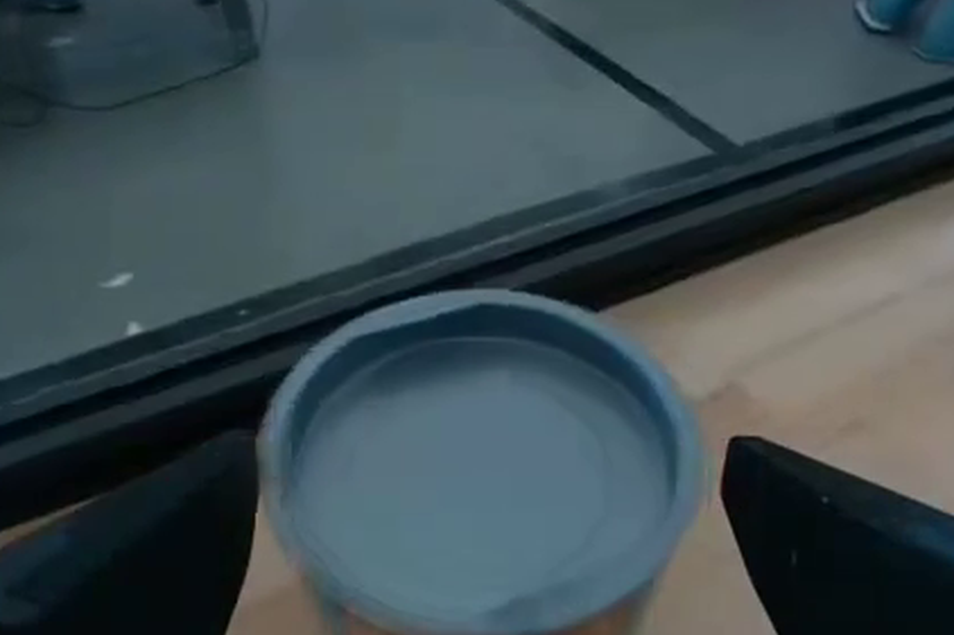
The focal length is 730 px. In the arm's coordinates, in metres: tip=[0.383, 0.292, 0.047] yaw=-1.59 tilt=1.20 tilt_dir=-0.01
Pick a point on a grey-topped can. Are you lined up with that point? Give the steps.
Grey-topped can: pixel (482, 498)
Spot straight below the gripper: (508, 491)
Gap right in the picture ≈ -0.004 m
Gap up in the picture ≈ 0.000 m
Picture right, in the arm's axes = (cos(yaw), sin(yaw)) = (cos(-1.59), sin(-1.59)) = (-0.019, -1.000)
Picture up, in the arm's axes = (-sin(yaw), cos(yaw)) = (1.000, -0.019)
Move = gap right × picture right + gap up × picture up = -0.004 × (-0.019, -1.000) + 0.000 × (1.000, -0.019) = (0.000, 0.004) m
Target = tip + move = (0.383, 0.292) + (0.000, 0.004) = (0.383, 0.296) m
Distance to move = √(0.000² + 0.004²) = 0.004 m
Lined up (within 0.02 m)? 0.004 < 0.02, so yes
